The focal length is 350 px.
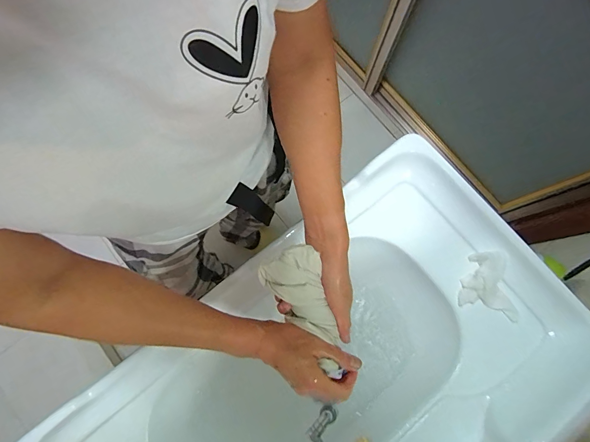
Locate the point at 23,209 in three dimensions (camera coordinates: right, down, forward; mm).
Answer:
(-162, -7, 206)

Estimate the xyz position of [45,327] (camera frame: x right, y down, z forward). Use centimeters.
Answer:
(-22.4, 9.6, 31.0)

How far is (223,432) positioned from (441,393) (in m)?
0.382

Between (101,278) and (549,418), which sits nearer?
(101,278)

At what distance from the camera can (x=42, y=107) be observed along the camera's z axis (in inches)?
6.89

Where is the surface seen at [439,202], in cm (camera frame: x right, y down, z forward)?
(25.1, -3.3, 60.1)

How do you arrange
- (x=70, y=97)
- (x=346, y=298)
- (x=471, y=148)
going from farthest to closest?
(x=471, y=148) → (x=346, y=298) → (x=70, y=97)

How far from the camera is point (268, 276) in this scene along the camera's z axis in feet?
1.399

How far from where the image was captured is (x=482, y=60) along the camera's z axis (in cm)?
103.2

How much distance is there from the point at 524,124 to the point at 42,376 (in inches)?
77.12

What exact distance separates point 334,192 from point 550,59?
847 mm

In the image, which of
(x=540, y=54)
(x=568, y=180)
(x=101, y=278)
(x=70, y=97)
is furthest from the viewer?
(x=568, y=180)

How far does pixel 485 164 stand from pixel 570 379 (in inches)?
34.67

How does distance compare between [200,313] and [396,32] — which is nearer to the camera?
[200,313]

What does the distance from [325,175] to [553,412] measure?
50.5cm

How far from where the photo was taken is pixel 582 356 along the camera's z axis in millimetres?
528

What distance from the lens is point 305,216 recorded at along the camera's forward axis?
429 millimetres

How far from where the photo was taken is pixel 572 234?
1.050 metres

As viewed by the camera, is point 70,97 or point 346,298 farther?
point 346,298

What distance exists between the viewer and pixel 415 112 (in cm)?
138.9

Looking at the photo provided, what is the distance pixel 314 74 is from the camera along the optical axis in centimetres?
36.0

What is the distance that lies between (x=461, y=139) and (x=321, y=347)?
1.159m

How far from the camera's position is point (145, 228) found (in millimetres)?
330
